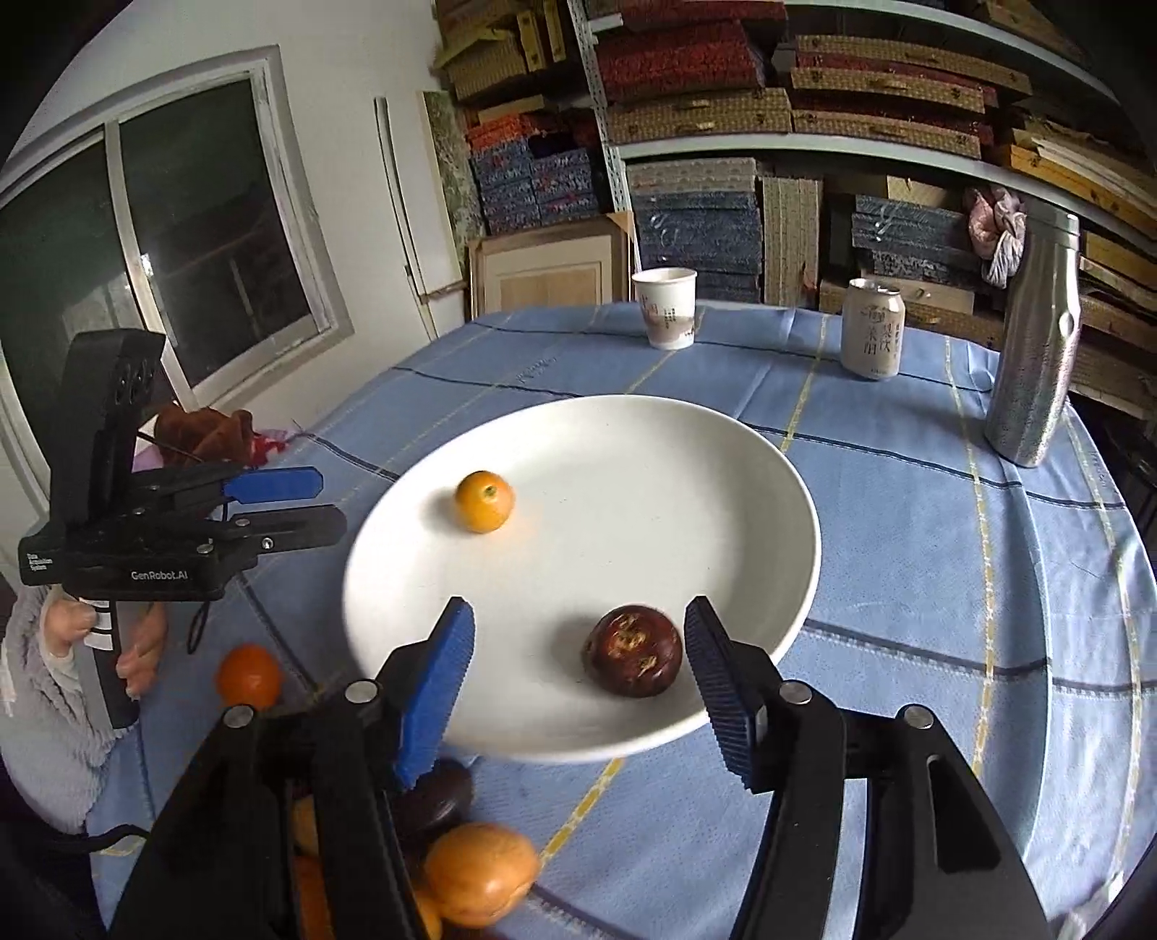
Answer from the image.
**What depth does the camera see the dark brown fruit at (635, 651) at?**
169 mm.

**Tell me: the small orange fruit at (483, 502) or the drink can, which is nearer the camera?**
The small orange fruit.

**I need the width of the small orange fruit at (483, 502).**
37 mm.

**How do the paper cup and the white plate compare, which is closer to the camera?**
The white plate.

